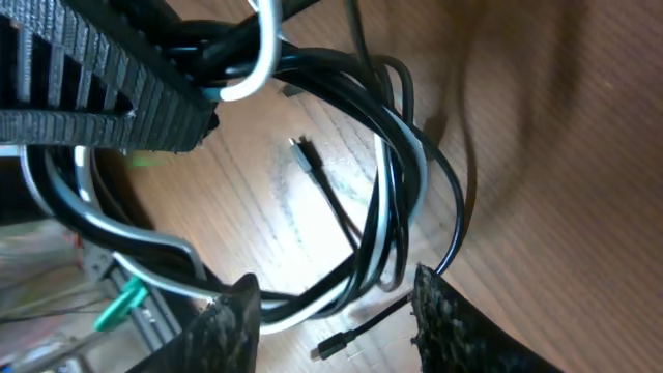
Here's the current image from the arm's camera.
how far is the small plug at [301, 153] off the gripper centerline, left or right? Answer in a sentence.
Relative to the jaws, the side-to-side position of the small plug at [301, 153] is 0.8 inches left.
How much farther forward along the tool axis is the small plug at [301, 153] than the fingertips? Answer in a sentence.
In the gripper's forward direction, the gap from the tips to the small plug at [301, 153] measures 6.1 inches.
